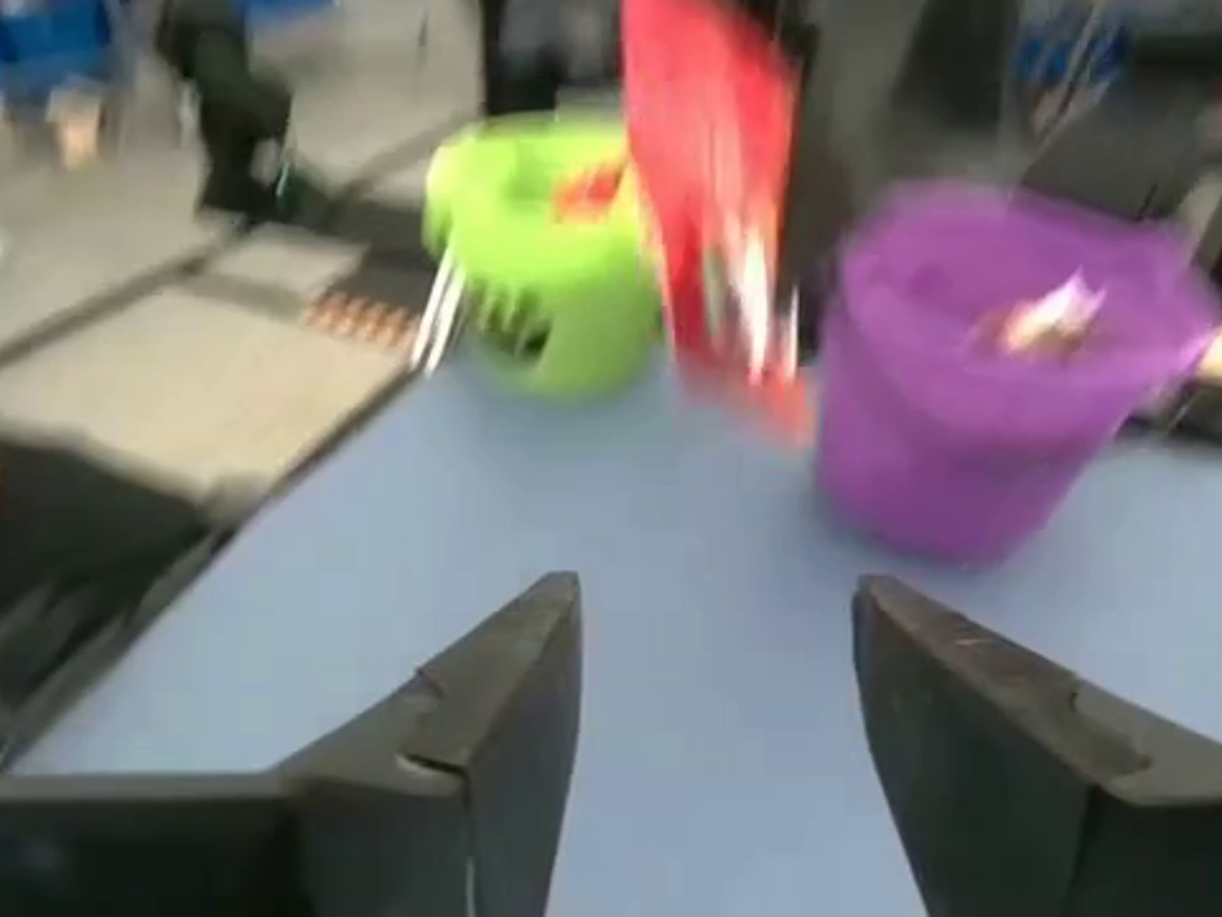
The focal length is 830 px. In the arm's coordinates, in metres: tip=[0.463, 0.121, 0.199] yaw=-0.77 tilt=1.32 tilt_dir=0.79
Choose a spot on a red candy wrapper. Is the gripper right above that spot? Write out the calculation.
Red candy wrapper: at (706, 67)
Where the gripper would land: below the picture
Gap right in the picture ≈ -0.002 m
Gap up in the picture ≈ 0.088 m
Picture right, in the arm's axes = (cos(yaw), sin(yaw)) = (cos(-0.77), sin(-0.77)) = (0.718, -0.696)
Picture up, in the arm's axes = (-sin(yaw), cos(yaw)) = (0.696, 0.718)
Move = gap right · picture right + gap up · picture up = -0.002 · (0.718, -0.696) + 0.088 · (0.696, 0.718) = (0.060, 0.065) m
Target = tip + move = (0.463, 0.121) + (0.060, 0.065) = (0.523, 0.186) m
Length of the move = √(0.060² + 0.065²) = 0.088 m
Lined up (within 0.02 m)? 0.088 ≥ 0.02, so no
